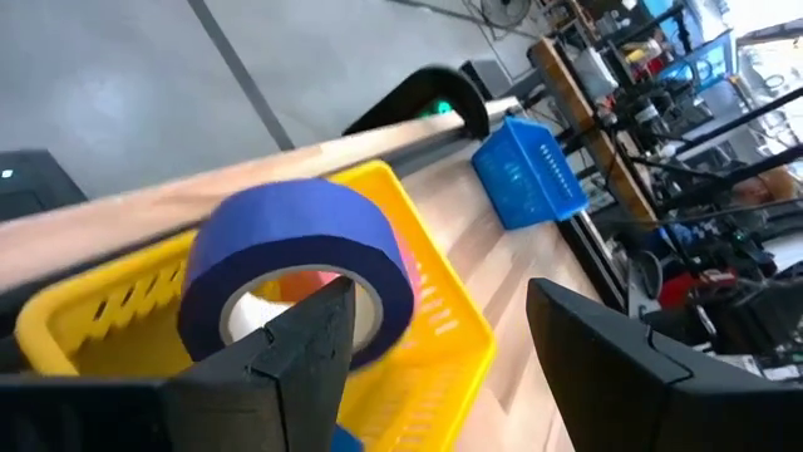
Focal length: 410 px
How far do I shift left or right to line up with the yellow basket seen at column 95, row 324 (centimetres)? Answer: left 9.5
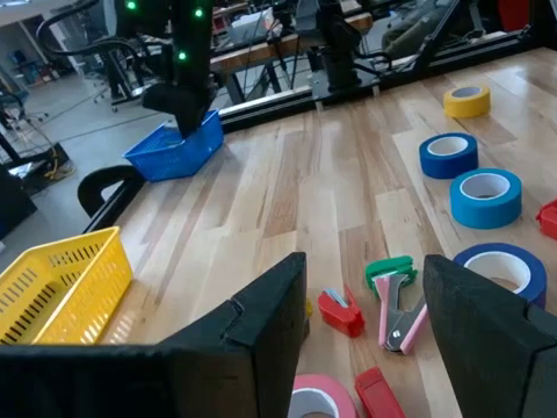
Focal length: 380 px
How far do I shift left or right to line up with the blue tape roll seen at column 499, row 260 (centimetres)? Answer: right 10.8
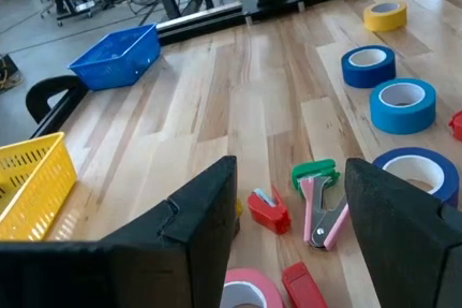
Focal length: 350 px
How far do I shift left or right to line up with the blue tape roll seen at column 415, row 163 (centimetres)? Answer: right 10.8
